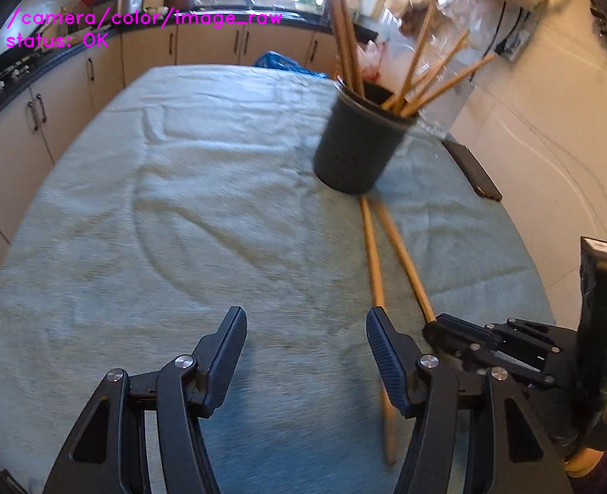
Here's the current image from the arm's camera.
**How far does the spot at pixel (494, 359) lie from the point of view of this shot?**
11.1 cm.

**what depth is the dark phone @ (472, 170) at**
38.0 cm.

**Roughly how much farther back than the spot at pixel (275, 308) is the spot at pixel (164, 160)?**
5.4 cm.

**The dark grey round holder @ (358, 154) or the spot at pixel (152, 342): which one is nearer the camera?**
The spot at pixel (152, 342).

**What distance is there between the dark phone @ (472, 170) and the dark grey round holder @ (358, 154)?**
32.3 cm.

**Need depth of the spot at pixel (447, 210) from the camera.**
28.8 cm.

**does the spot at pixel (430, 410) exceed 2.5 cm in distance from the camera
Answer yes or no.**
Yes.

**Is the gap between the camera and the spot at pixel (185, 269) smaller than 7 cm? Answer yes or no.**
No.

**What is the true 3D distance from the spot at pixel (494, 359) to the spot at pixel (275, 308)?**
15.1 cm.

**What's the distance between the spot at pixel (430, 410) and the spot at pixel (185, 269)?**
16.6 cm.

